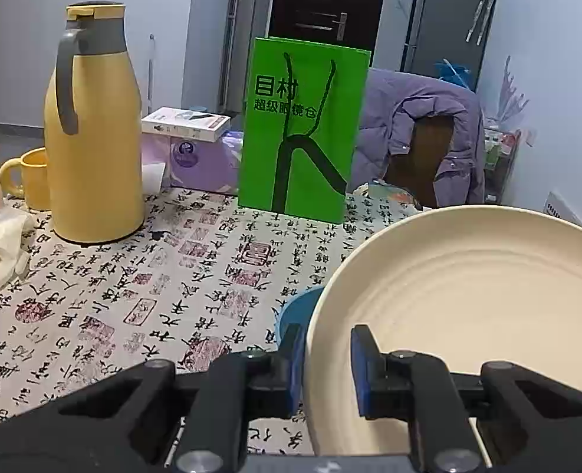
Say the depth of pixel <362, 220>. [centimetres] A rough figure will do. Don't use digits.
Seventy-two centimetres
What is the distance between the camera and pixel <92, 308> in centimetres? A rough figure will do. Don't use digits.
Forty-four centimetres
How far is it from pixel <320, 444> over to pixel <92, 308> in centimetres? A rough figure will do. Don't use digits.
Thirty-nine centimetres
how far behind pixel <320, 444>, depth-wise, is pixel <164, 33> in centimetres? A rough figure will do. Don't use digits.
Two hundred forty-seven centimetres
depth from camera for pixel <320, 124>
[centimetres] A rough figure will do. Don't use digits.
Sixty-four centimetres
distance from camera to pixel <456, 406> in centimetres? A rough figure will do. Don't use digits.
Seven centimetres
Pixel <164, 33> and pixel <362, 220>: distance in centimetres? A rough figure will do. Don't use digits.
Two hundred forty-eight centimetres
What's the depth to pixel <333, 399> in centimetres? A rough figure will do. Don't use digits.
Fifteen centimetres
